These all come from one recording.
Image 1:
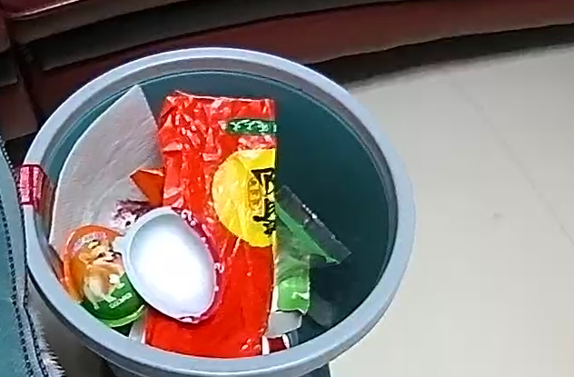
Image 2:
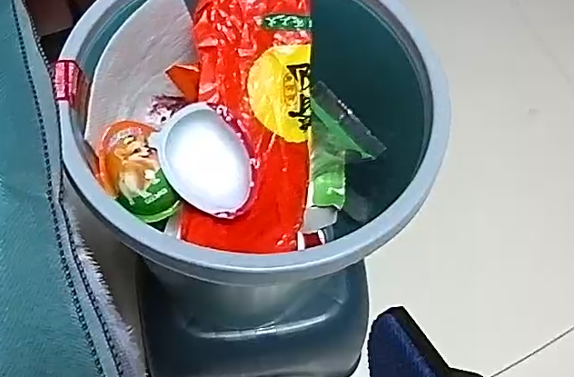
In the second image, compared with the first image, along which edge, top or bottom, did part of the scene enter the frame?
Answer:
bottom
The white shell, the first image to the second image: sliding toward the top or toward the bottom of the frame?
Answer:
toward the top
